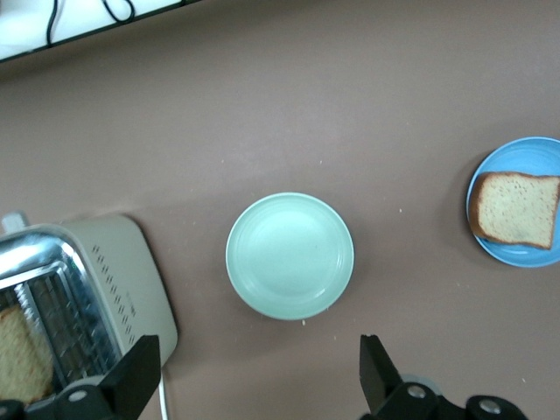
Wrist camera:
(1) Suppose two copies of the toaster slid sideways at the same speed in opposite directions. Which way, right or left, is the one that exits the photo last going?
Solution: Right
(2) Scanning this image left to right, as in English, would you reach the toaster after or before the centre?
Solution: Before
